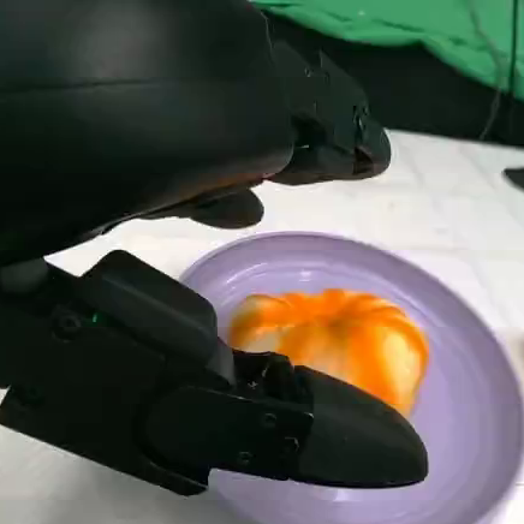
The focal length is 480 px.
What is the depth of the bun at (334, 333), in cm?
24.1
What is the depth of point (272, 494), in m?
0.208
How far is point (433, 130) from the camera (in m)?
0.547
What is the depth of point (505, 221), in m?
0.444
